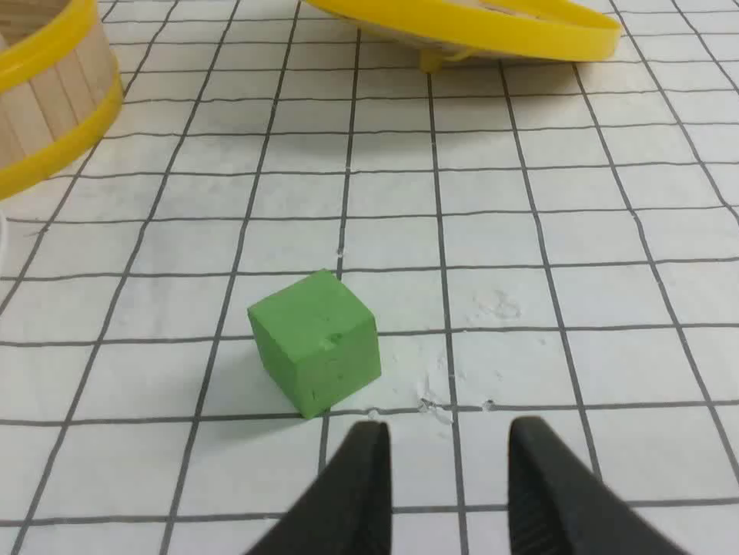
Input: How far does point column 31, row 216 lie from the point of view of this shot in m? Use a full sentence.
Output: Point column 31, row 216 sits 0.34 m from the camera.
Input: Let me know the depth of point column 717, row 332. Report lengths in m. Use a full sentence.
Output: Point column 717, row 332 appears at a camera distance of 0.26 m.
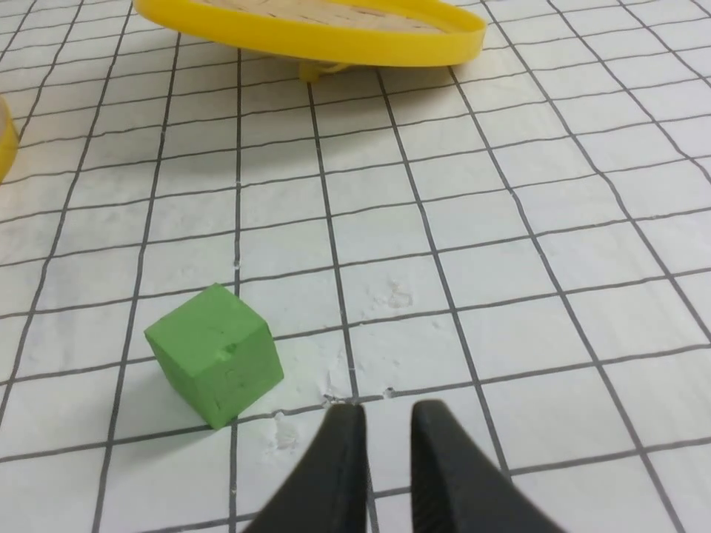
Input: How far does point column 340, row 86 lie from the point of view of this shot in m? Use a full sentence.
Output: Point column 340, row 86 sits 0.42 m from the camera.
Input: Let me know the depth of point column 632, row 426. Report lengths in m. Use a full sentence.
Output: Point column 632, row 426 appears at a camera distance of 0.23 m.
